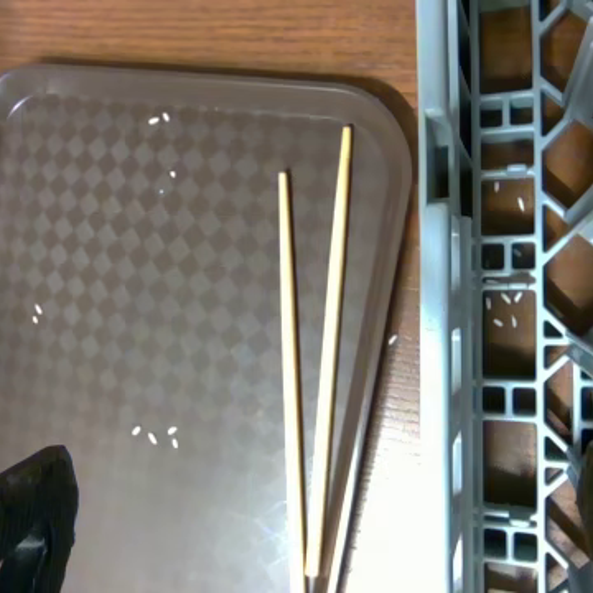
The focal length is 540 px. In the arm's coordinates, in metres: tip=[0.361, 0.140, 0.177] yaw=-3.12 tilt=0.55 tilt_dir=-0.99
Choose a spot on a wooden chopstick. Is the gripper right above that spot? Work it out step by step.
Wooden chopstick: pixel (338, 246)
Spot straight below the gripper: (411, 408)
Offset right in the picture ≈ -0.055 m
Offset up in the picture ≈ 0.066 m
Picture right, in the arm's axes = (cos(yaw), sin(yaw)) = (cos(-3.12), sin(-3.12)) = (-1.000, -0.022)
Picture up, in the arm's axes = (-sin(yaw), cos(yaw)) = (0.022, -1.000)
Move = offset right · picture right + offset up · picture up = -0.055 · (-1.000, -0.022) + 0.066 · (0.022, -1.000) = (0.056, -0.065) m
Target = tip + move = (0.361, 0.140) + (0.056, -0.065) = (0.417, 0.075) m
Distance to move = √(0.056² + (-0.065)²) = 0.086 m
Lined up (within 0.02 m)? 0.086 ≥ 0.02, so no
